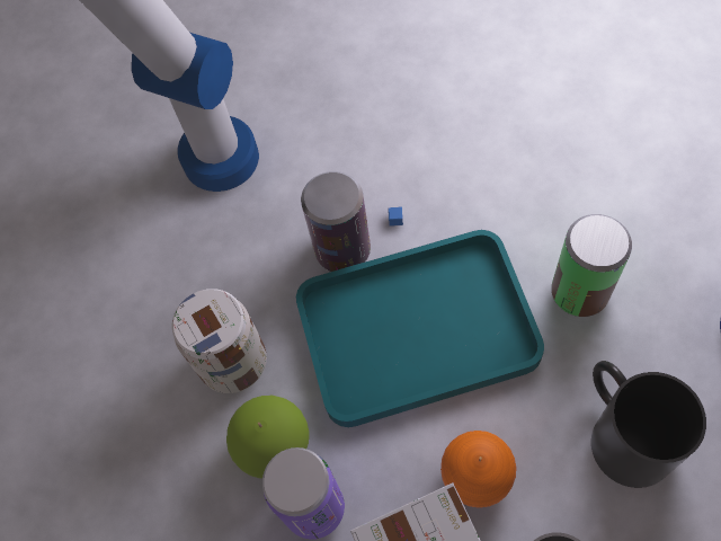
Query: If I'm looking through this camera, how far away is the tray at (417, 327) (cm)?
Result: 92.0
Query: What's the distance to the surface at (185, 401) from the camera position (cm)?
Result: 90.7
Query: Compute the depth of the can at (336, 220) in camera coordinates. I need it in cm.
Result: 85.4
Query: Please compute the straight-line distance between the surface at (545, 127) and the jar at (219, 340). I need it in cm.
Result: 49.8
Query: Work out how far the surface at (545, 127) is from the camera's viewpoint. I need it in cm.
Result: 103.0
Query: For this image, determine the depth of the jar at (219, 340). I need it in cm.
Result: 80.8
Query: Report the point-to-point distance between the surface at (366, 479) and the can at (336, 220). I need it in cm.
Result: 27.0
